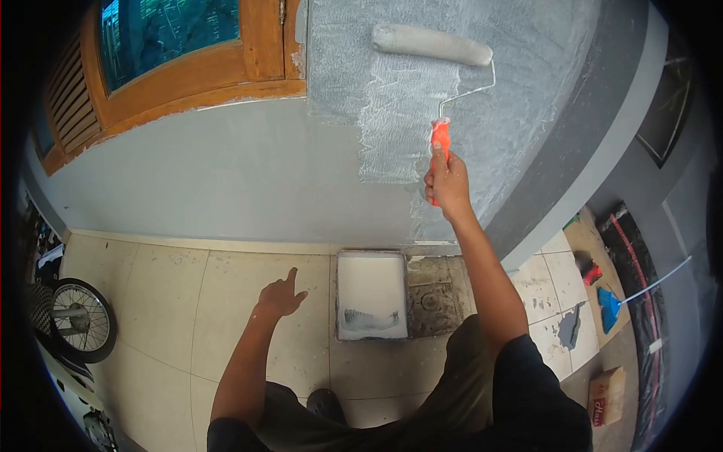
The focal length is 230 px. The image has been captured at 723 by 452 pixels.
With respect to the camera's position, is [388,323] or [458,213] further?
[388,323]

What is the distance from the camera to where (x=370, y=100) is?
458 mm

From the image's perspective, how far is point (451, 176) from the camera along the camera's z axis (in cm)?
35.0

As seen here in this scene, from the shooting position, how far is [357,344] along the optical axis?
74.6 cm

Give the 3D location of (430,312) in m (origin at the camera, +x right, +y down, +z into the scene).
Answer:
(0.237, 0.360, 0.871)

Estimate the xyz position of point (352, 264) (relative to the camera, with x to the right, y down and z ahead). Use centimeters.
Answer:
(-7.5, 16.1, 91.4)

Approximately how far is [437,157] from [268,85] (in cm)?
38.7

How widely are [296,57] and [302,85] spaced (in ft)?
0.226

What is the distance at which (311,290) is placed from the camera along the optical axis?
0.869 metres

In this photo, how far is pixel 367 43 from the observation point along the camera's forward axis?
349mm

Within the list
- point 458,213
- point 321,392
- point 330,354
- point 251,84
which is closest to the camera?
point 458,213

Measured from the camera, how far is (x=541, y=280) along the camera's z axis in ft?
3.480

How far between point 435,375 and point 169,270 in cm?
128.9

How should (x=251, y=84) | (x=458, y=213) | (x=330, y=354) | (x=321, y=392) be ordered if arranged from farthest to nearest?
(x=330, y=354) → (x=321, y=392) → (x=251, y=84) → (x=458, y=213)

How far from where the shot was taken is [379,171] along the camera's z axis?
25.02 inches

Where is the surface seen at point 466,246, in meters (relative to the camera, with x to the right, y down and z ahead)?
(0.151, 0.037, 0.347)

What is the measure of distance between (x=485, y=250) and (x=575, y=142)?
45.9 centimetres

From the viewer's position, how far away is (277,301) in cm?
42.9

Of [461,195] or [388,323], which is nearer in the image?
[461,195]

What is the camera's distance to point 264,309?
1.302 ft

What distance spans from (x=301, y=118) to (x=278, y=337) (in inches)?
29.64

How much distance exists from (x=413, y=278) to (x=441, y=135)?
706mm

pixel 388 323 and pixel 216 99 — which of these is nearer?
pixel 216 99
